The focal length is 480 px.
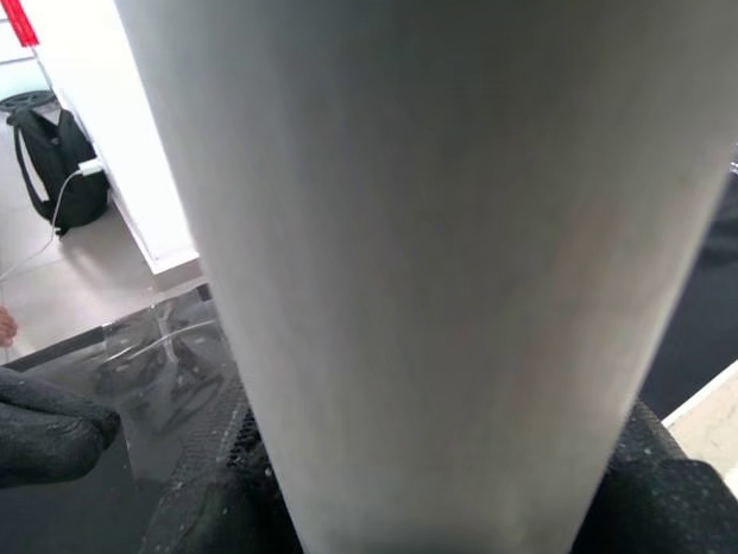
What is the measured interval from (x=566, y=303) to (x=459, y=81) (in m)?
0.02

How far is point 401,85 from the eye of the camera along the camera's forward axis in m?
0.04

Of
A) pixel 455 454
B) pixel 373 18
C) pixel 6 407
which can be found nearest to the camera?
pixel 373 18

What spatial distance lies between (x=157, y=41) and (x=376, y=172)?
0.068ft

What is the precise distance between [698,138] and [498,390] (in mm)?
30

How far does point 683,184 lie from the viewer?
4.3cm

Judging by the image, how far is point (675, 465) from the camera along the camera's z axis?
0.198 feet

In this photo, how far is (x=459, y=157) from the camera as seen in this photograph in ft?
0.13

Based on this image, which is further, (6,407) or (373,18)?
(6,407)

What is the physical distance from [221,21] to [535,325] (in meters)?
0.04

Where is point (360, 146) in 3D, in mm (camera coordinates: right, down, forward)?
(-1, -11, 39)

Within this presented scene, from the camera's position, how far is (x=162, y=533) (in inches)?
2.23

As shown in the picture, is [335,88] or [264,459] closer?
[335,88]

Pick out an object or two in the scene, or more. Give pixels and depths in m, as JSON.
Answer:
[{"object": "leg", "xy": [429, 265], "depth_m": 0.043}]

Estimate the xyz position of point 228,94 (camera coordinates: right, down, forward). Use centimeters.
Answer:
(-1.1, -1.5, 3.9)

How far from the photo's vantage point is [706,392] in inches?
6.59

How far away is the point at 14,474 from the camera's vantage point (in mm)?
154

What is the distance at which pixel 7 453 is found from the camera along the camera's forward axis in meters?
0.15
